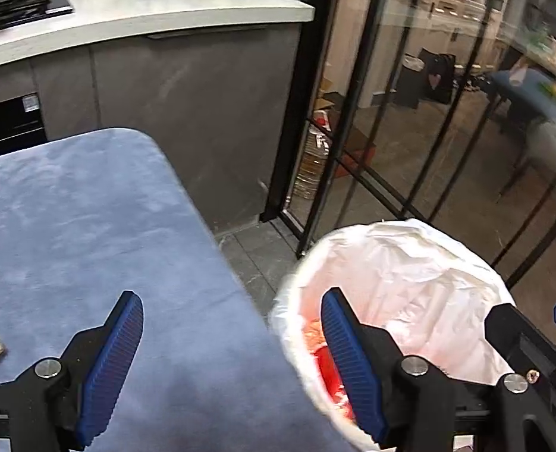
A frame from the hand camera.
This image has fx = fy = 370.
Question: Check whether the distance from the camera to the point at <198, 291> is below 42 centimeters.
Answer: Yep.

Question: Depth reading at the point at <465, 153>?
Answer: I'd estimate 66.2 centimeters.

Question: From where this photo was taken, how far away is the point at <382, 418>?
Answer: Close to 6.9 centimeters.

